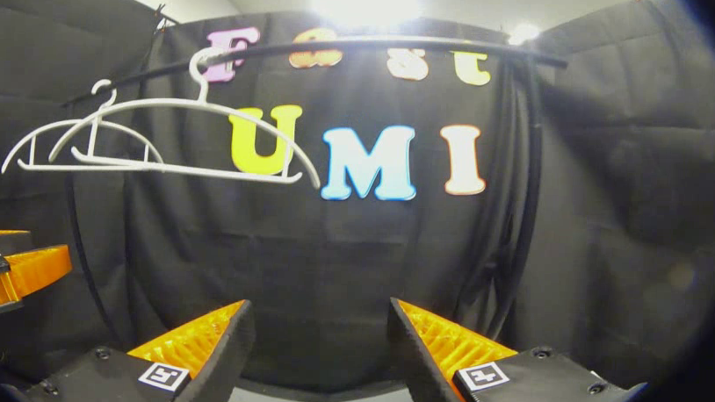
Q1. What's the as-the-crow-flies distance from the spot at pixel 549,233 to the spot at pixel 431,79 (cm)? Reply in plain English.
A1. Measured in 3D, the distance from the spot at pixel 549,233 to the spot at pixel 431,79 is 81.1 centimeters.

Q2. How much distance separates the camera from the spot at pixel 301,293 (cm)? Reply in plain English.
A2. Seen from the camera, the spot at pixel 301,293 lies at a depth of 100.2 centimeters.

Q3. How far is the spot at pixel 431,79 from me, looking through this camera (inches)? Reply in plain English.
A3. The distance from the camera to the spot at pixel 431,79 is 41.0 inches.

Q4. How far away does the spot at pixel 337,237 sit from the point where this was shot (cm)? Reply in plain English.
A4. The range from the camera to the spot at pixel 337,237 is 102.3 centimeters.

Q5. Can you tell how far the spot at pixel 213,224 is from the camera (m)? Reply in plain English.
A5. The distance from the camera to the spot at pixel 213,224 is 0.999 meters.

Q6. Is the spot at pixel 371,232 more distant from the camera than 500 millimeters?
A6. Yes

